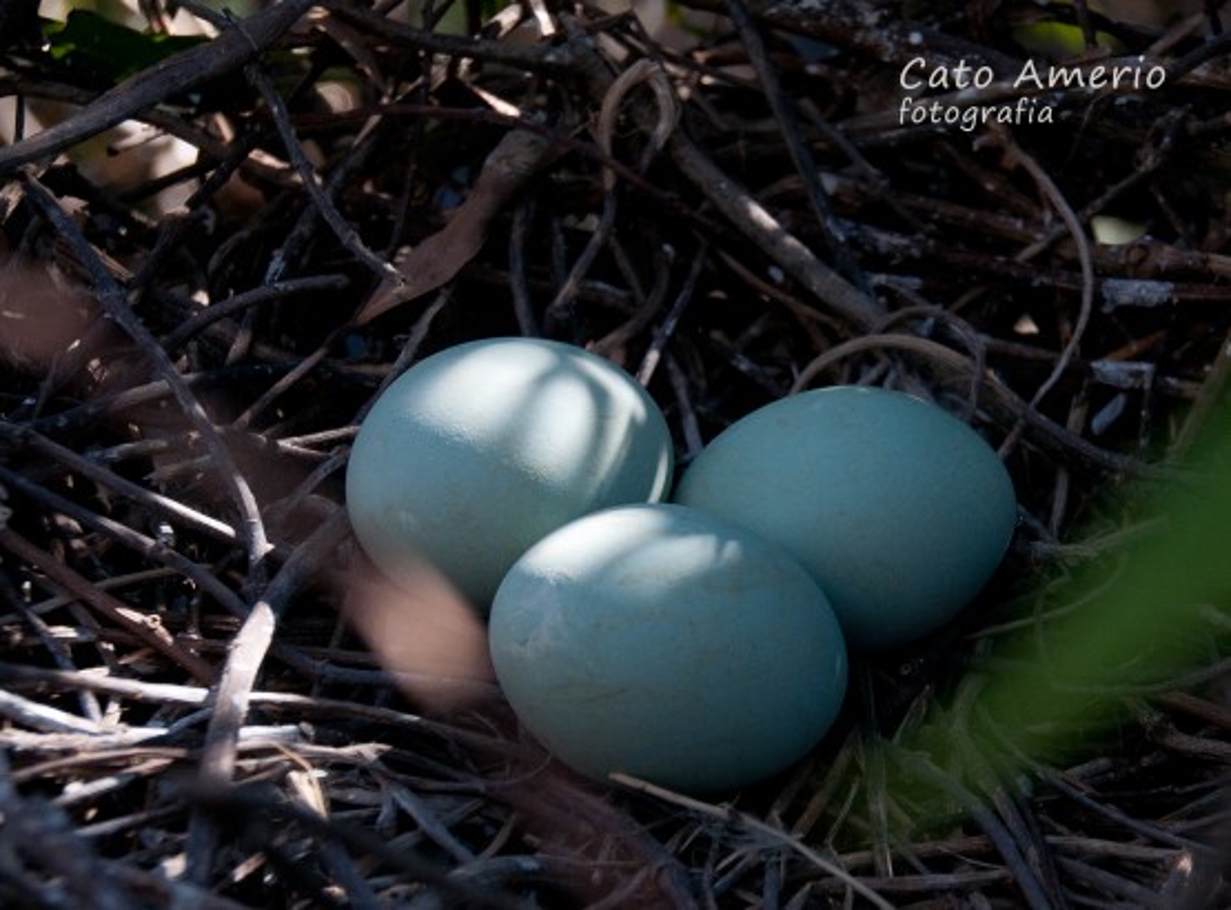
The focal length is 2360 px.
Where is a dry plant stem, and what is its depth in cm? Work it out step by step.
Pixel: (160, 365)
Edge pixels: (27, 174), (267, 551)
Apparent span = sqrt((267 - 27)**2 + (551 - 174)**2) = 447 px
True span ~ 6.4 cm
Distance from the camera = focal length * true span / apparent span = 2360 * 6.4 / 447 = 33.8 cm
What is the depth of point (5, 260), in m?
0.357
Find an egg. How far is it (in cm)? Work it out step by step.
Pixel: (666, 651)
Edge pixels: (493, 611), (843, 686)
Apparent span = sqrt((843 - 493)**2 + (686 - 611)**2) = 358 px
True span ~ 4.5 cm
Distance from the camera = focal length * true span / apparent span = 2360 * 4.5 / 358 = 29.7 cm
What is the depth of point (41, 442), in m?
0.326
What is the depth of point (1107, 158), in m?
0.392
